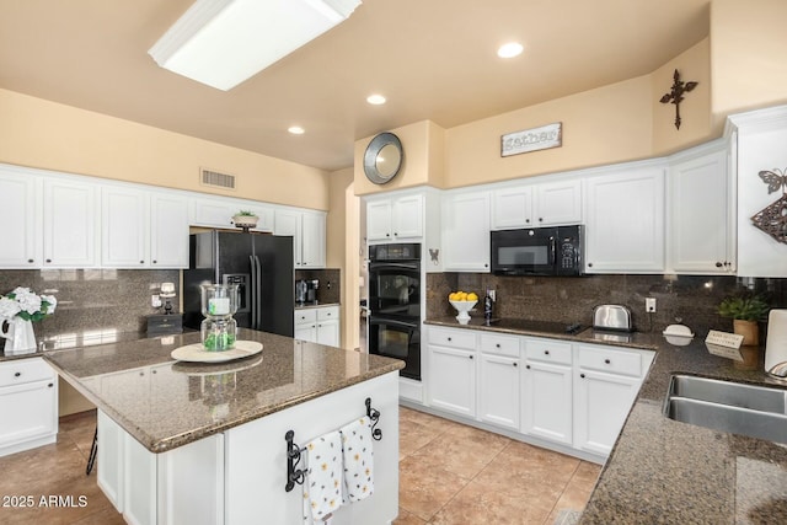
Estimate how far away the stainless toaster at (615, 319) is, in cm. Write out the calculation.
Opposite edges: (592, 318), (632, 318)
True size ≈ 30.8 cm
Size in the image = 632 - 592 = 40 px
Focal length ≈ 390 px
Distance = focal length * true size / size in the image = 390 * 30.8 / 40 = 300.3 cm
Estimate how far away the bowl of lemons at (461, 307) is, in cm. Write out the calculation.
Opposite edges: (462, 291), (462, 324)
True size ≈ 30.5 cm
Size in the image = 324 - 291 = 33 px
Distance = focal length * true size / size in the image = 390 * 30.5 / 33 = 360.5 cm
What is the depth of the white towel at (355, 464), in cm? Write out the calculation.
Opposite edges: (356, 419), (361, 500)
True size ≈ 33.7 cm
Size in the image = sqrt((361 - 356)^2 + (500 - 419)^2) = 81 px
Distance = focal length * true size / size in the image = 390 * 33.7 / 81 = 162.3 cm
